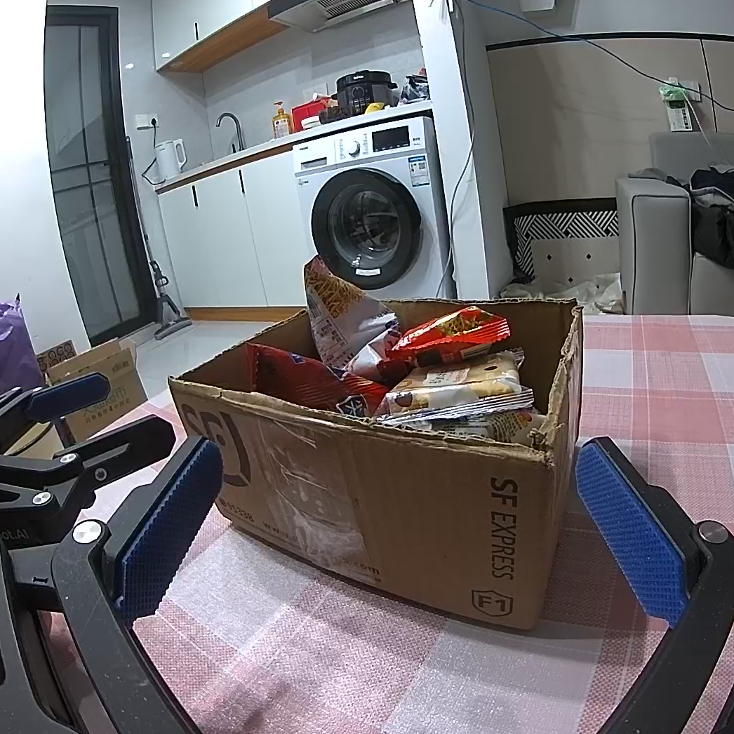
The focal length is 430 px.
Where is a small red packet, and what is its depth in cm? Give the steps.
Location: (463, 334)
Edge pixels: (405, 357), (504, 318)
Size in the image = √((504 - 405)² + (357 - 318)²) = 106 px
Actual size ≈ 7.0 cm
Depth = focal length · actual size / size in the image = 430 · 7.0 / 106 = 28.4 cm
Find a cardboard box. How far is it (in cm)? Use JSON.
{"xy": [451, 524], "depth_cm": 17.1}
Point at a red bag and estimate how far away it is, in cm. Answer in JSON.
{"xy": [295, 379], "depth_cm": 24.8}
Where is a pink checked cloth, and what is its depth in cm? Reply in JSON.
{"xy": [272, 651], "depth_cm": 18.9}
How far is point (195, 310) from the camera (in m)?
3.20
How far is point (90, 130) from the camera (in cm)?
243.3
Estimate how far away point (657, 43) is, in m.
1.83
